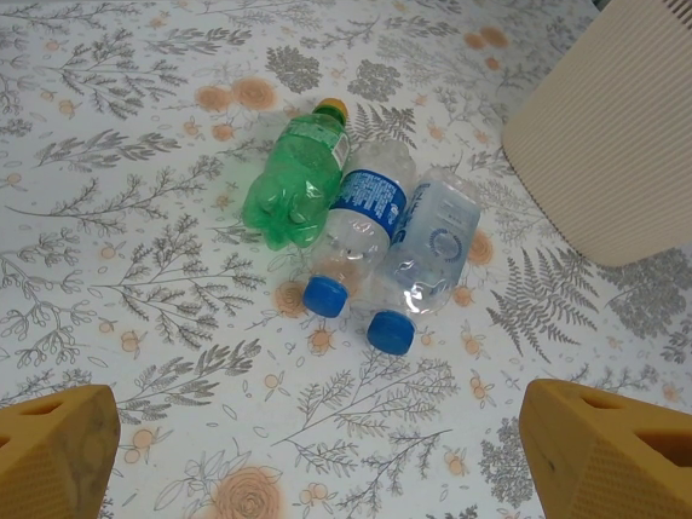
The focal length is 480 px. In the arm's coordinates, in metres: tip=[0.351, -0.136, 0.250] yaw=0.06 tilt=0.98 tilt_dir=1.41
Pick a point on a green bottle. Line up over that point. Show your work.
Green bottle: at (297, 176)
Spot straight below the gripper: (206, 465)
Error right in the image ≈ 0.041 m
Error up in the image ≈ 0.183 m
Image right, in the arm's axes = (cos(yaw), sin(yaw)) = (cos(0.06), sin(0.06)) = (0.998, 0.060)
Image up, in the arm's axes = (-sin(yaw), cos(yaw)) = (-0.060, 0.998)
Move = error right · image right + error up · image up = 0.041 · (0.998, 0.060) + 0.183 · (-0.060, 0.998) = (0.030, 0.185) m
New position = tip + move = (0.351, -0.136) + (0.030, 0.185) = (0.381, 0.049) m
Length of the move = √(0.030² + 0.185²) = 0.187 m
Lined up already (within 0.02 m)? 0.187 ≥ 0.02, so no
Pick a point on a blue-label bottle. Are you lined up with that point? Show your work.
Blue-label bottle: at (358, 223)
Spot straight below the gripper: (206, 465)
Error right in the image ≈ 0.092 m
Error up in the image ≈ 0.159 m
Image right, in the arm's axes = (cos(yaw), sin(yaw)) = (cos(0.06), sin(0.06)) = (0.998, 0.060)
Image up, in the arm's axes = (-sin(yaw), cos(yaw)) = (-0.060, 0.998)
Move = error right · image right + error up · image up = 0.092 · (0.998, 0.060) + 0.159 · (-0.060, 0.998) = (0.082, 0.164) m
New position = tip + move = (0.351, -0.136) + (0.082, 0.164) = (0.433, 0.028) m
Length of the move = √(0.082² + 0.164²) = 0.183 m
Lined up (within 0.02 m)? 0.183 ≥ 0.02, so no
